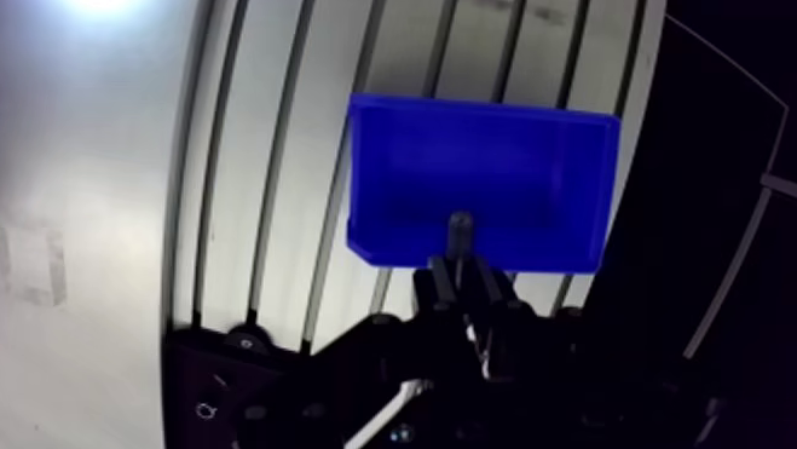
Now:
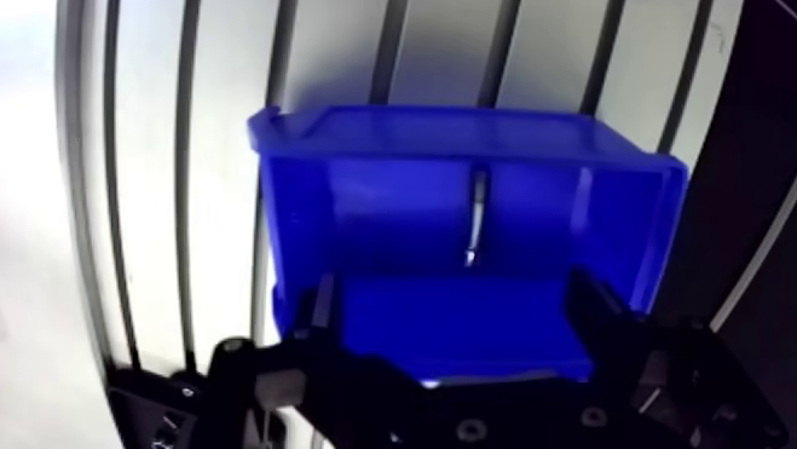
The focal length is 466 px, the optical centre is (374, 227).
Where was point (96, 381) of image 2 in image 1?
[155, 345]
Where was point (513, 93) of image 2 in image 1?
[513, 97]
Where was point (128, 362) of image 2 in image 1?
[188, 322]
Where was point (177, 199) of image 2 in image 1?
[269, 166]
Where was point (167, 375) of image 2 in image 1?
[225, 331]
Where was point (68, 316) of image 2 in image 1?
[141, 275]
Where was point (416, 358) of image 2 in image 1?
hidden
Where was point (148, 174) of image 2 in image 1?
[248, 145]
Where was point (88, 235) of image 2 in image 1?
[179, 198]
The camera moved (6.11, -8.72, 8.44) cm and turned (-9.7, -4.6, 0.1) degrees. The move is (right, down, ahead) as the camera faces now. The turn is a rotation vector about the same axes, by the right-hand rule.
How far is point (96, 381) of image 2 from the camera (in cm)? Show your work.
In image 1: (155, 345)
Lens distortion: too large to triangulate
Depth ~ 31.7 cm
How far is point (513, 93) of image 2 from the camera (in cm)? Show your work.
In image 1: (513, 97)
Lens distortion: too large to triangulate
Depth ~ 20.6 cm
